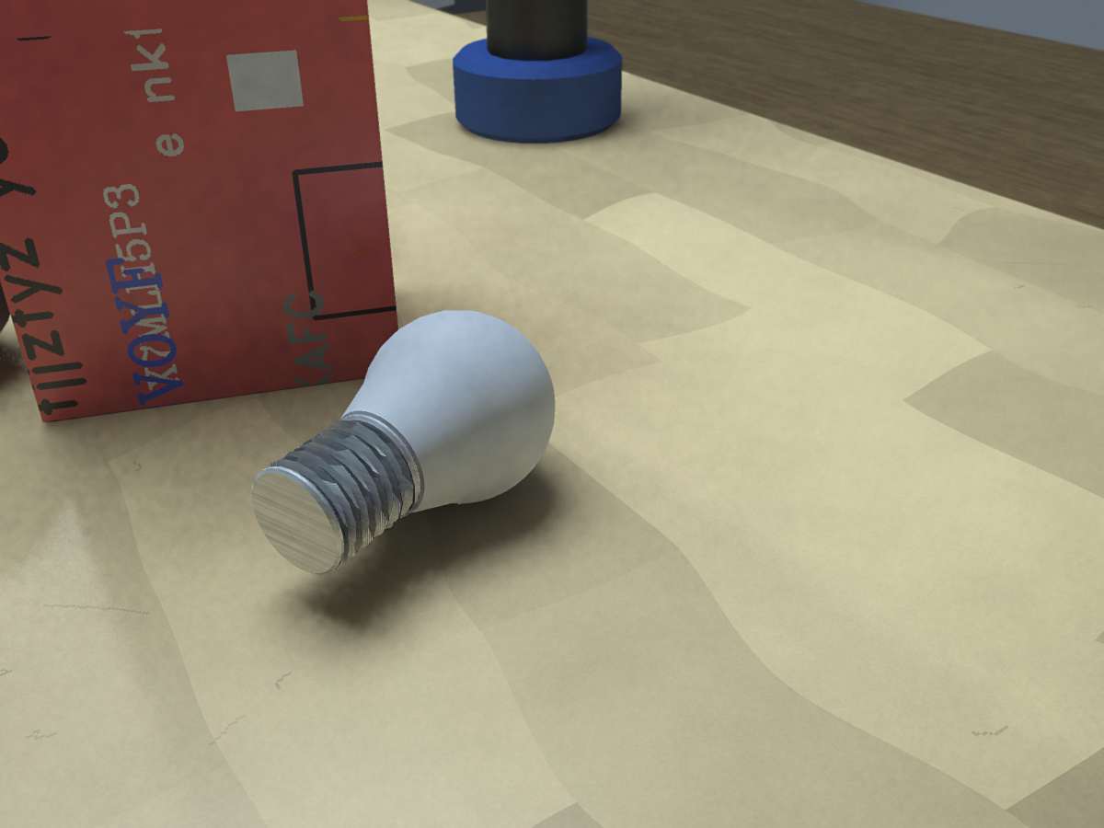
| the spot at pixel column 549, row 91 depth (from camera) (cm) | 49.6 |
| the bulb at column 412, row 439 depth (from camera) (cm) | 22.9 |
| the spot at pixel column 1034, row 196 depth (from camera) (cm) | 292.8 |
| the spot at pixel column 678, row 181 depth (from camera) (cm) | 46.4 |
